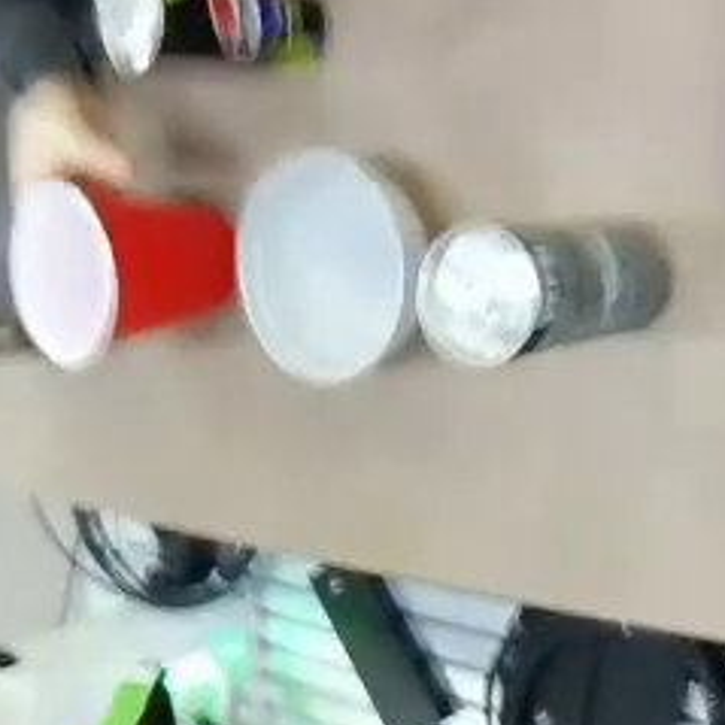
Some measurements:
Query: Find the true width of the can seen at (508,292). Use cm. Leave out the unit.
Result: 4.3
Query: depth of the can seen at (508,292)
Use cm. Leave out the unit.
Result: 38.8
